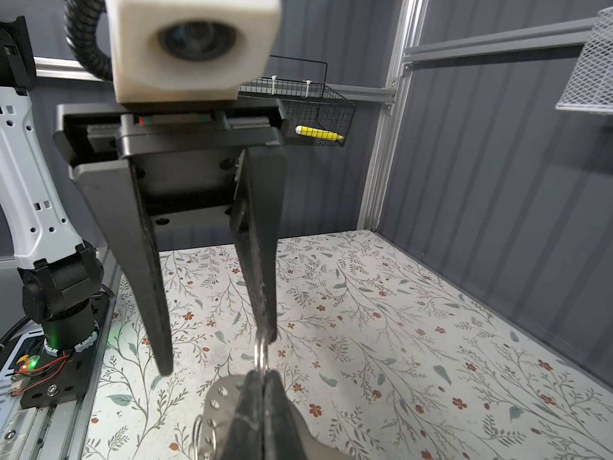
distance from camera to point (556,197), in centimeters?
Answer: Roughly 55.4 centimeters
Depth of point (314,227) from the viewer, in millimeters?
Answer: Roughly 899 millimeters
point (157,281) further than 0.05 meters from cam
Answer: Yes
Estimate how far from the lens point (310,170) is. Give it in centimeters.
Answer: Roughly 81.4 centimeters
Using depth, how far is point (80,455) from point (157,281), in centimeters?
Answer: Roughly 32.5 centimeters
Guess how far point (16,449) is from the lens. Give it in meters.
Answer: Roughly 0.256 meters
